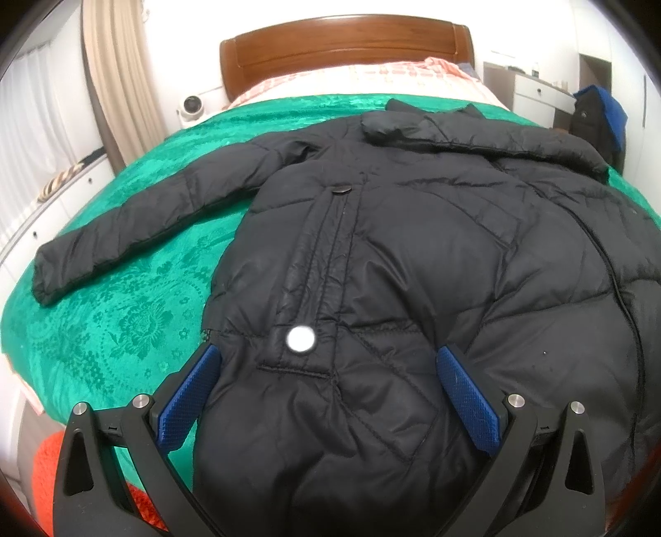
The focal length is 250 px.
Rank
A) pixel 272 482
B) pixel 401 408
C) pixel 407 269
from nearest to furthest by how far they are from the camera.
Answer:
1. pixel 272 482
2. pixel 401 408
3. pixel 407 269

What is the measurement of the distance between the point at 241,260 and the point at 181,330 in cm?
6.4

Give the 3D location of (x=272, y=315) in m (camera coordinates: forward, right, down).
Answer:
(0.116, -0.025, 0.019)

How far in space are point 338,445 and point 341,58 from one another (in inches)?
76.61

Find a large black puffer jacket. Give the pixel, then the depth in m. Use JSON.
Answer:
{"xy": [392, 256], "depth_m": 0.122}

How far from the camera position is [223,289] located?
13.2 cm

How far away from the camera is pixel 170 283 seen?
179mm

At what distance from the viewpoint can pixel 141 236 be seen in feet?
0.698

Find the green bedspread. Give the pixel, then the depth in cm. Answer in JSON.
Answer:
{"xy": [115, 321], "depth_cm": 15.4}

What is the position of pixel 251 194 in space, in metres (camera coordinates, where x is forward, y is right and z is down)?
(0.244, -0.077, -0.081)

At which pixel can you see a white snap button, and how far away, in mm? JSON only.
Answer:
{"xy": [300, 339], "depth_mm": 107}

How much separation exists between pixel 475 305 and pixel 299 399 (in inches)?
3.43

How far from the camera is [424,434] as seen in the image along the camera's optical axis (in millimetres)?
77

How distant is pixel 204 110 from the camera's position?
5.368 feet

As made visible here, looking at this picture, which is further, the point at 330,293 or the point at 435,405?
the point at 330,293

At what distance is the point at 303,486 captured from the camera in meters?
0.070

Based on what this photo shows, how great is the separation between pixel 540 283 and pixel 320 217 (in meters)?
0.132

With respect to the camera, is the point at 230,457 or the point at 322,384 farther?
the point at 322,384

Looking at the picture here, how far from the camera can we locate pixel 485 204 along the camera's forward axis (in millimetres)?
141

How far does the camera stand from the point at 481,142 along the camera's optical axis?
0.788 feet
